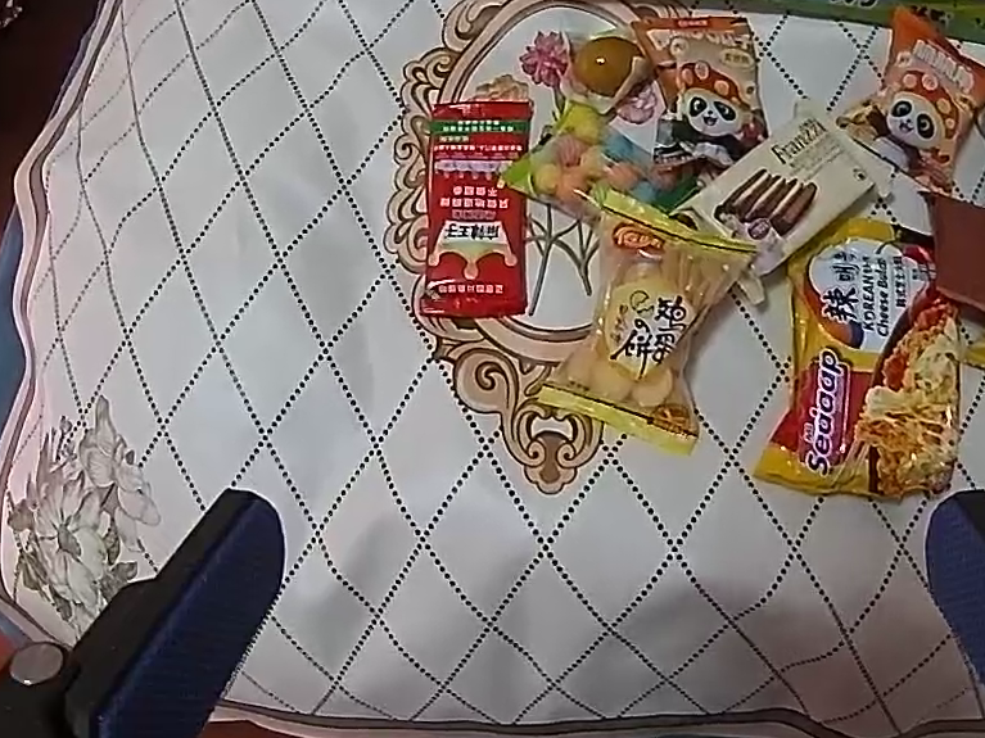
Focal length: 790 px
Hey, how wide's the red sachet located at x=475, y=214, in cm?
About 5.9 cm

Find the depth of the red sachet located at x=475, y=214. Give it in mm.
About 451 mm

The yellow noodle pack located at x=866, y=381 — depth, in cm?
About 40.0 cm

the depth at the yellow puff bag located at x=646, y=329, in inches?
About 16.0 in

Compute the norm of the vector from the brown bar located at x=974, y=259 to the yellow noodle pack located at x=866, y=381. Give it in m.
About 0.106 m

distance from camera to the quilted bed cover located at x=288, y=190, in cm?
About 44.8 cm

